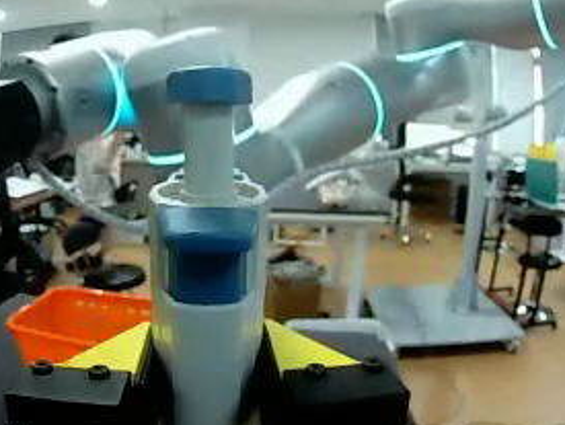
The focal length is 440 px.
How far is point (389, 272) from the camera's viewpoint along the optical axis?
3.375m

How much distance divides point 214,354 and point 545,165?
2641mm

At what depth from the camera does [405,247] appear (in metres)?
4.046

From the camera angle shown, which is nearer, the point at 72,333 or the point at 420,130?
the point at 72,333

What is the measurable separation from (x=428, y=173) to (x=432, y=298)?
2687 mm

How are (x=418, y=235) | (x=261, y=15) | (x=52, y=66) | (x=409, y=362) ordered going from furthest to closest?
(x=261, y=15), (x=418, y=235), (x=409, y=362), (x=52, y=66)

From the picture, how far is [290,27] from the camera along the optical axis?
4.996 m

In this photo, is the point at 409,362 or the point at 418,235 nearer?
the point at 409,362

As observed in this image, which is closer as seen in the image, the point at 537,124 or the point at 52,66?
the point at 52,66

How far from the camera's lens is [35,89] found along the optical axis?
0.283 metres

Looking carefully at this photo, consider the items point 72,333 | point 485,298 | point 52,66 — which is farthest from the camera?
point 485,298

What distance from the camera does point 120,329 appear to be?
1.959ft

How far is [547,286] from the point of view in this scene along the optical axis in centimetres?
290.4

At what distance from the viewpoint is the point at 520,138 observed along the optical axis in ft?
17.130

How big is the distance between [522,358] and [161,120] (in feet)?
7.458

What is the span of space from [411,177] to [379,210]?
3.196 metres

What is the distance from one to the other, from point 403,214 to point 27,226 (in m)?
3.745

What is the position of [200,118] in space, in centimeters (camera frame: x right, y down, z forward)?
(-1.7, -2.0, 9.0)

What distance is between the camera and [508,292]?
2.792m

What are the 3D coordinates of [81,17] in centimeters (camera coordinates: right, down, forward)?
(-254.7, -251.4, 478.1)

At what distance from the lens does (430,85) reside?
51.4 centimetres

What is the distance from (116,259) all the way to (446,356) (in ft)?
8.374

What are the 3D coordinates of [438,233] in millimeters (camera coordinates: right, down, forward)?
(1715, 253, 4572)
